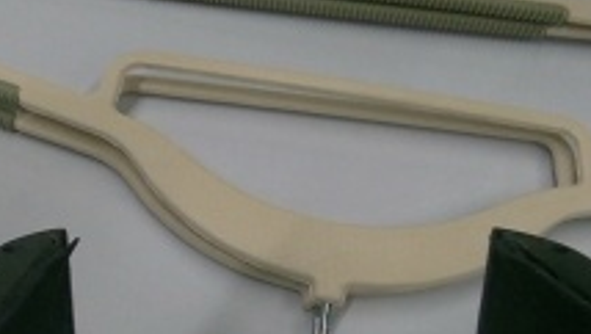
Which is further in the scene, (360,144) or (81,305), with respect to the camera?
(360,144)

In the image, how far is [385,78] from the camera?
0.219 meters

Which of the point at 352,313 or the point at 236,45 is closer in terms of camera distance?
the point at 352,313

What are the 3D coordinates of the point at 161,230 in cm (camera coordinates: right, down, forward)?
(-3.9, 1.8, 17.1)

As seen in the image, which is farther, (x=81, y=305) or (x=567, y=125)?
(x=567, y=125)

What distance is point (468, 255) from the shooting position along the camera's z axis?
0.575ft

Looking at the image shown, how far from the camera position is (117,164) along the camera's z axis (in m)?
0.180

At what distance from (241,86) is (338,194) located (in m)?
0.052

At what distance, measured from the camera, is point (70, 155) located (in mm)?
183

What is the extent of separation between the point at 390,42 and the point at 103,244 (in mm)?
128

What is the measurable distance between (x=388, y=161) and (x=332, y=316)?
5.7cm

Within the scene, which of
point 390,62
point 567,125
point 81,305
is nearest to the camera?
point 81,305

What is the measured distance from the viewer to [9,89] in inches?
7.21

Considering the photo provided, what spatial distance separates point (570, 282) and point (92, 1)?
0.198 m

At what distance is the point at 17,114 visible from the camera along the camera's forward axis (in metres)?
0.185

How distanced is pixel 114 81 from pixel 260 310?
0.301ft

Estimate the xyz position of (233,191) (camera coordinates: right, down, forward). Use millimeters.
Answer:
(-19, 7, 175)

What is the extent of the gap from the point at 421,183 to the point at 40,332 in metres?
0.137

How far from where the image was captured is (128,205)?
174 mm

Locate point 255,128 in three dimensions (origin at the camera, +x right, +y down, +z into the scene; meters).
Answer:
(-0.014, -0.012, 0.198)

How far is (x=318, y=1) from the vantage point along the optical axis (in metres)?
0.233

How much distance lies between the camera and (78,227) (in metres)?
0.168

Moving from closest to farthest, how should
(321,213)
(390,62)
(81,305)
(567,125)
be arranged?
(81,305)
(321,213)
(567,125)
(390,62)
